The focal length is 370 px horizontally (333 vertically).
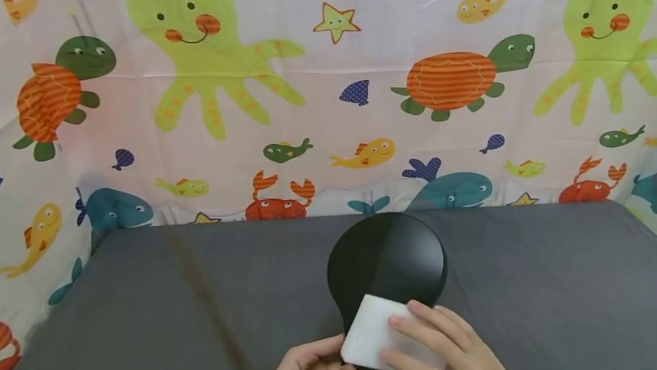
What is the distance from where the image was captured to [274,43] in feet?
1.73

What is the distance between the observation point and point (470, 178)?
69.7cm

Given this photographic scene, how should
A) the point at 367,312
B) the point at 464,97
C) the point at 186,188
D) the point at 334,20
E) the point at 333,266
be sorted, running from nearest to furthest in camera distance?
the point at 367,312
the point at 333,266
the point at 334,20
the point at 464,97
the point at 186,188

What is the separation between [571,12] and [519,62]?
0.11 m

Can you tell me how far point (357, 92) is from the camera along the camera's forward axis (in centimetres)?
57.5

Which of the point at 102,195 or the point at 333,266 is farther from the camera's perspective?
the point at 102,195

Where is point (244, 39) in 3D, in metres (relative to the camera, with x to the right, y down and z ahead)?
(-0.118, -0.228, 0.526)

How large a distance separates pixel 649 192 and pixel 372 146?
692 millimetres

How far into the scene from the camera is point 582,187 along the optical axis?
716 millimetres

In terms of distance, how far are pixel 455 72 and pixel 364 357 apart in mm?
456

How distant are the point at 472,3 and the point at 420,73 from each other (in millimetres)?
132

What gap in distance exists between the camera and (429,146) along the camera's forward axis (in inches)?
25.57

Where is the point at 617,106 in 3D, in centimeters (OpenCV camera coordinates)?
(51.6, -15.3, 59.3)

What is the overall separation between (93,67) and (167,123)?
12.5 cm

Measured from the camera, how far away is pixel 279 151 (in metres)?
0.65

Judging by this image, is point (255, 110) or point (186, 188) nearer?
point (255, 110)

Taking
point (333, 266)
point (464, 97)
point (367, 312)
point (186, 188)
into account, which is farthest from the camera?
point (186, 188)

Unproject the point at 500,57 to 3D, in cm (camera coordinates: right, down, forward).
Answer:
(27.1, -22.3, 54.3)

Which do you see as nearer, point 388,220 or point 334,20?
point 388,220

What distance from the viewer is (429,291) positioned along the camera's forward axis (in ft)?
1.16

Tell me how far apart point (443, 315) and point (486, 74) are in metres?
0.42

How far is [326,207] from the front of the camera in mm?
738

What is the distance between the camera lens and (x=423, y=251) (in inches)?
14.99
